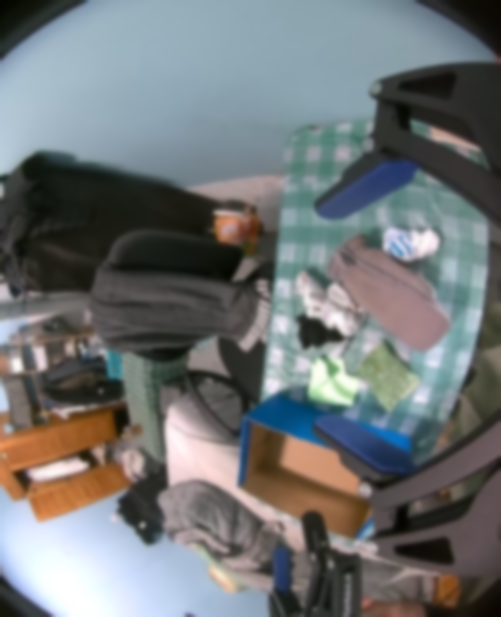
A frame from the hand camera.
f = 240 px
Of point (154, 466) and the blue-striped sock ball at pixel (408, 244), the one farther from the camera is point (154, 466).
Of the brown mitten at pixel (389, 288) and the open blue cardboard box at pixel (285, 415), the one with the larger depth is the open blue cardboard box.
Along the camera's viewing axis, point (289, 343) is 18.3 in out.
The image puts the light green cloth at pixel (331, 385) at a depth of 16.1 in.
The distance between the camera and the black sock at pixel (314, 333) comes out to 15.5 in.
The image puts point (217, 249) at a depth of 22.4 in.
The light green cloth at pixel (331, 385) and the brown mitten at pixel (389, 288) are 8.2 in apart.
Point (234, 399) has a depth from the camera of 56.0 in.
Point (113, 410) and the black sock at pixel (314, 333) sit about 96.4 in from each other.
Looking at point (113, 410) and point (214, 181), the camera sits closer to point (214, 181).
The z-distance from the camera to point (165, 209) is 38.0 in.
